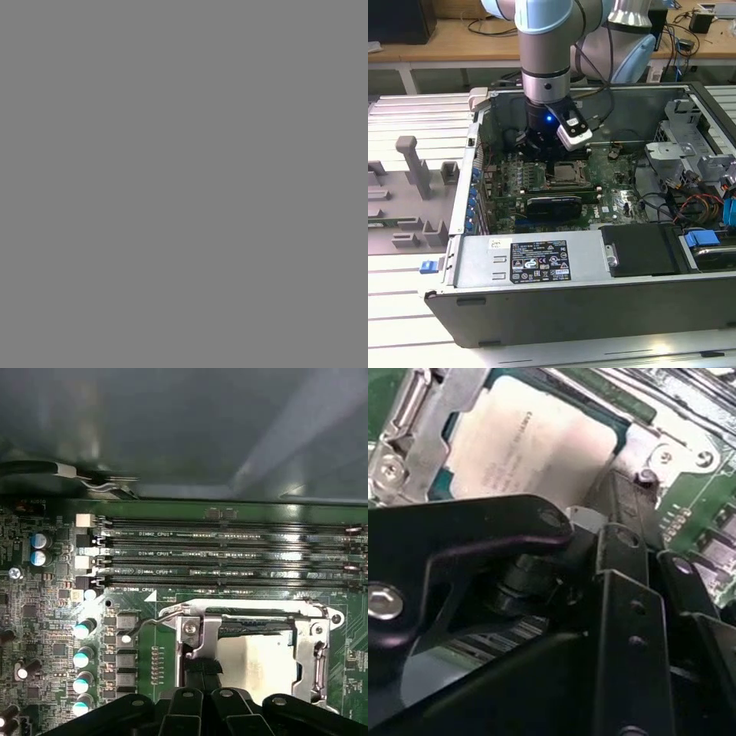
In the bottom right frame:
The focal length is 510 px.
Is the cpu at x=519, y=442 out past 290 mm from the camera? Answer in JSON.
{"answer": false}
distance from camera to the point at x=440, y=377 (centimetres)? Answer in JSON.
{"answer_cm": 14}
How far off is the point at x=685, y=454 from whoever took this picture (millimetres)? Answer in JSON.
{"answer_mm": 152}
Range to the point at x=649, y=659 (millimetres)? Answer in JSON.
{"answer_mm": 83}
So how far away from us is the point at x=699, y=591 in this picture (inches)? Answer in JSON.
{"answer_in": 5}
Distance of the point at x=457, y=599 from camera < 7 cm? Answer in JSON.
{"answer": false}
